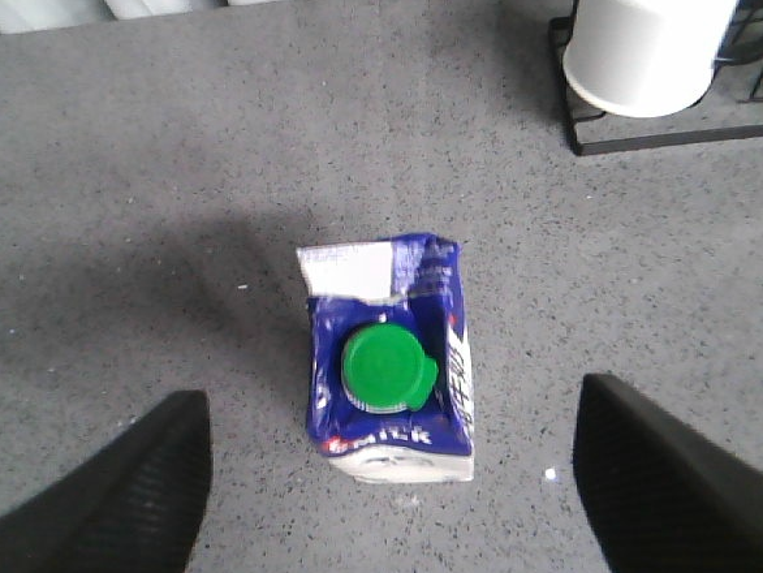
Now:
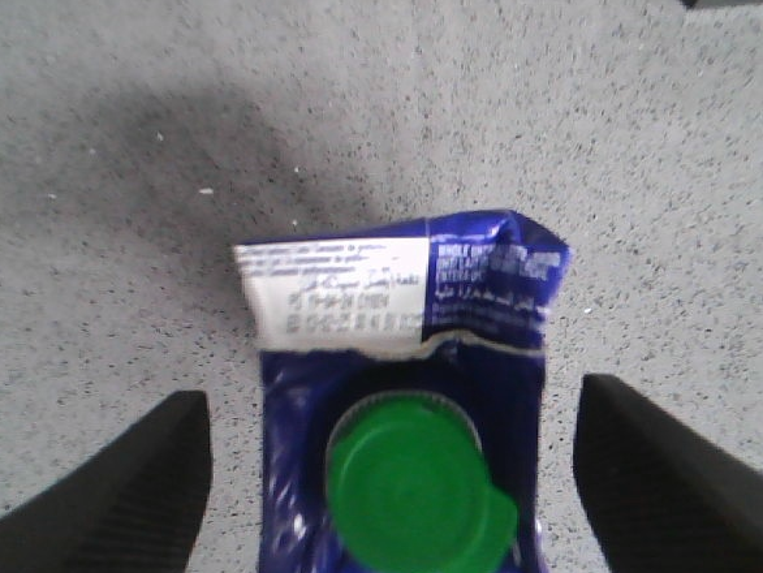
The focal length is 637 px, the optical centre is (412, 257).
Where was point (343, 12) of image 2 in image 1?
[341, 164]
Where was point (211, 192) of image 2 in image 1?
[246, 287]
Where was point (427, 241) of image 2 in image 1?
[391, 244]
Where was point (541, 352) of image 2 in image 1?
[447, 291]
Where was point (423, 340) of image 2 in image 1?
[391, 297]
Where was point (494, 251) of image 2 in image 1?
[424, 251]
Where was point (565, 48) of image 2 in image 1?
[495, 183]
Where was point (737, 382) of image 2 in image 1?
hidden
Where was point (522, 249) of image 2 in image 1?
[436, 246]
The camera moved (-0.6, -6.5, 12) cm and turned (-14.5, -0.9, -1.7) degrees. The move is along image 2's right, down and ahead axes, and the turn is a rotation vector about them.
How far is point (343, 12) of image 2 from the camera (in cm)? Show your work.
In image 1: (341, 164)
Lens distortion: small
Corrected for the turn = (341, 164) rotated by (14.5, 0.9, 1.7) degrees = (352, -13)
Shift in y = -13 - 12 = -25 px
Pixels from centre = -13 - 257 = -270 px
Depth = (focal length · move down - pixels from centre · move ahead) / shift = (637 · (-6.5) - (-270) · 12) / (-25) = (-4140.5 - (-3240)) / (-25) = -900.5 / (-25) = 36.0 cm
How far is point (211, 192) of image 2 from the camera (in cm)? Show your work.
In image 1: (246, 287)
Lens distortion: small
Corrected for the turn = (246, 287) rotated by (14.5, 0.9, 1.7) degrees = (255, 119)
Shift in y = 119 - 192 = -73 px
Pixels from centre = 119 - 257 = -138 px
Depth = (focal length · move down - pixels from centre · move ahead) / shift = (637 · (-6.5) - (-138) · 12) / (-73) = (-4140.5 - (-1656)) / (-73) = -2484.5 / (-73) = 34.0 cm
